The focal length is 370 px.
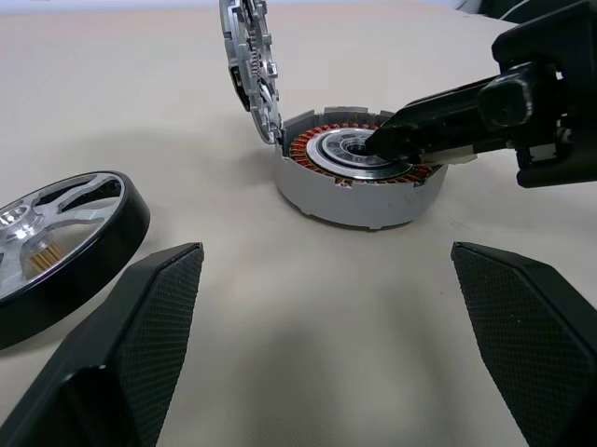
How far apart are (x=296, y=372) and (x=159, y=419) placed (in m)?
0.06

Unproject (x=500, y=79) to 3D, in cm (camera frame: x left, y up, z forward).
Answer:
(-6.5, 4.7, 11.6)

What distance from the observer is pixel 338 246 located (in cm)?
17.8

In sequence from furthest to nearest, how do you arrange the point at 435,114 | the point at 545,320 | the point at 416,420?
the point at 435,114 → the point at 416,420 → the point at 545,320

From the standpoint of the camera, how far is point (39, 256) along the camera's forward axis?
0.13m

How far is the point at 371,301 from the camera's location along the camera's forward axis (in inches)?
5.81

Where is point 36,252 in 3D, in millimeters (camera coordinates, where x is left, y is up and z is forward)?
(95, -10, 131)

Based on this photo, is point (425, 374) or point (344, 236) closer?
point (425, 374)

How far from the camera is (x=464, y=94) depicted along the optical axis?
0.466 feet

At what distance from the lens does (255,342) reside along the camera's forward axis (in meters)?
0.13

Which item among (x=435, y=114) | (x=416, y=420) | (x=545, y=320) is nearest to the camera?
(x=545, y=320)

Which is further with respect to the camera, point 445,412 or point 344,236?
point 344,236

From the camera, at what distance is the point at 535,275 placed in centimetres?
7.1

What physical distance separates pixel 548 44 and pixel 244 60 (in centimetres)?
10.4

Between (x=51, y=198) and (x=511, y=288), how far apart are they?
17.8cm

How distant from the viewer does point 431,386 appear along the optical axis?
117 millimetres

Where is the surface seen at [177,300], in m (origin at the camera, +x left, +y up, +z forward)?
(0.027, -0.017, 0.082)

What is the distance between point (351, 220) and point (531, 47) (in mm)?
95

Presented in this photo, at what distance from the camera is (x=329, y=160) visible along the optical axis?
0.621ft

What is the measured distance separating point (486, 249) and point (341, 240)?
0.310 ft

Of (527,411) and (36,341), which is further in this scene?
(36,341)

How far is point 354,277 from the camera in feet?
0.53

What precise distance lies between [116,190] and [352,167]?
0.358 ft
